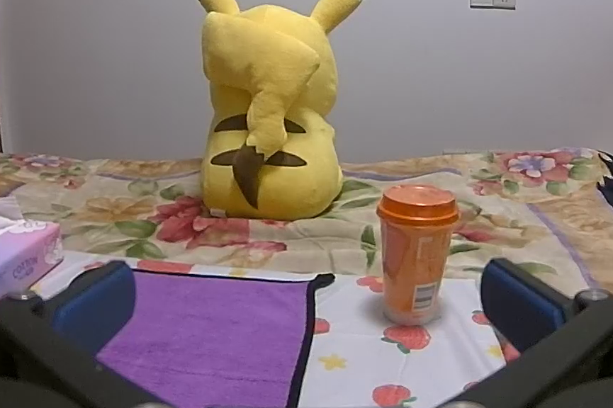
If tape were laid horizontally from the left edge of the picture, which would it reach using less tape, the yellow plush toy or the orange cup?
Options: the yellow plush toy | the orange cup
the yellow plush toy
Suppose the planner mirrors the frame horizontally. Which side, right or left, holds the orange cup?
Options: right | left
left
